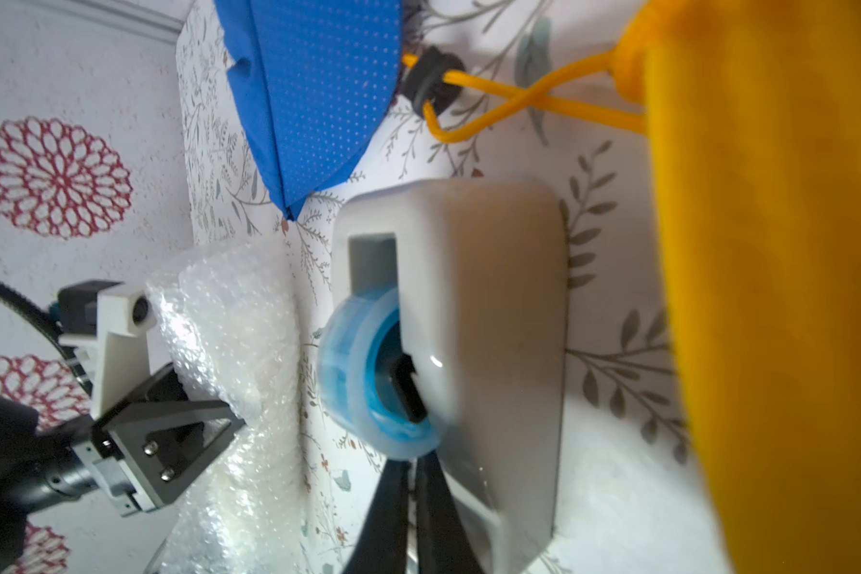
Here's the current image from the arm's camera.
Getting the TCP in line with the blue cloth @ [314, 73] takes 2 in to the left and 4 in up.
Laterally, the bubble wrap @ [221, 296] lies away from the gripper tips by 4 in to the left.
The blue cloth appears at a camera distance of 6 in.
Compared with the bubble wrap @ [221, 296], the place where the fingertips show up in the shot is lower.
